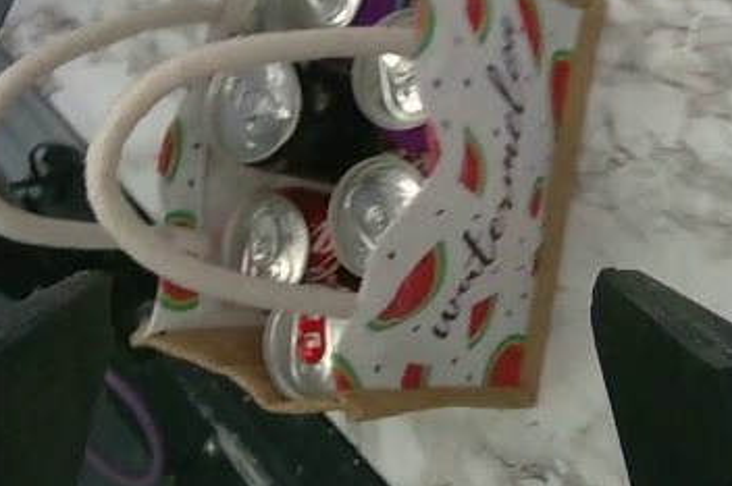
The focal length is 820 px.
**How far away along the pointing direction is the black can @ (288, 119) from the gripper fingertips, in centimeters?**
About 16.2 cm.

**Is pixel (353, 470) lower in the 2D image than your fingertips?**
Yes.

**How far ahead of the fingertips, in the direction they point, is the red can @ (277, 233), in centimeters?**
About 14.6 cm.

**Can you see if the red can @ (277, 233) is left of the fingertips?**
Yes.

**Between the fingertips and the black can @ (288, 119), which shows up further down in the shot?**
The fingertips.

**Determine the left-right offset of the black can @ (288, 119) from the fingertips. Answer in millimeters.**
Left by 34 mm.

